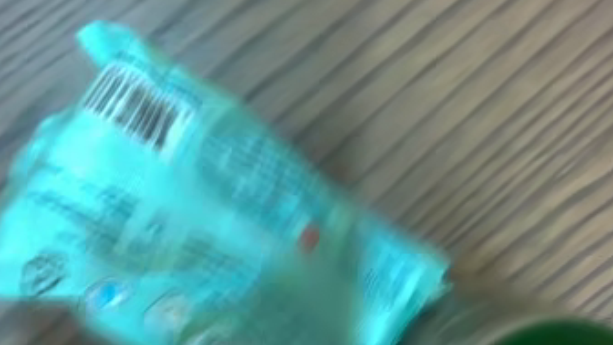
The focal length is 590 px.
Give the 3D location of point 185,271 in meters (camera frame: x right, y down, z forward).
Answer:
(-0.032, 0.026, 0.153)

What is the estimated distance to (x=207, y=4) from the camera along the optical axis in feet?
0.591

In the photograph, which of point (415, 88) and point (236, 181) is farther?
point (415, 88)

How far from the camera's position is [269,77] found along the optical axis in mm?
184

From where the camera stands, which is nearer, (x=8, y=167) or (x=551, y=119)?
(x=8, y=167)

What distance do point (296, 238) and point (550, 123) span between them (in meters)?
0.102

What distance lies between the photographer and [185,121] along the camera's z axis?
0.155 meters

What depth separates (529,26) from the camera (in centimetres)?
20.0

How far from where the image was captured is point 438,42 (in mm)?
194

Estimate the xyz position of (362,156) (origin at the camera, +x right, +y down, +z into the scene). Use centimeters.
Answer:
(1.8, -0.5, 18.9)

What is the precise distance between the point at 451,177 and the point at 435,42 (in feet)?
0.143

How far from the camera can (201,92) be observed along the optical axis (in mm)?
160

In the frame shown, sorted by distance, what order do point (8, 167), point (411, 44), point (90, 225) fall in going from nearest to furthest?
point (90, 225) < point (8, 167) < point (411, 44)

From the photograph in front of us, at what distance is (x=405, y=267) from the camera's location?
0.513 ft

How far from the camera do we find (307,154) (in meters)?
0.186

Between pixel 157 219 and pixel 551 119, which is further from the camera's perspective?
pixel 551 119

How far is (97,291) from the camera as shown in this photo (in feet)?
0.487

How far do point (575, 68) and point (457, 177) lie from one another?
0.056m

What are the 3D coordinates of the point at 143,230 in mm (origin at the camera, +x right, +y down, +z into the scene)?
(-42, 15, 151)

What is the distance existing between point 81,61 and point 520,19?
0.139 metres

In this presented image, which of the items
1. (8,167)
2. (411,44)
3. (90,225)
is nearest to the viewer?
(90,225)

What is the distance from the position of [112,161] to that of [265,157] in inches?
1.53

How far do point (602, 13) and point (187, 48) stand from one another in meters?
0.140
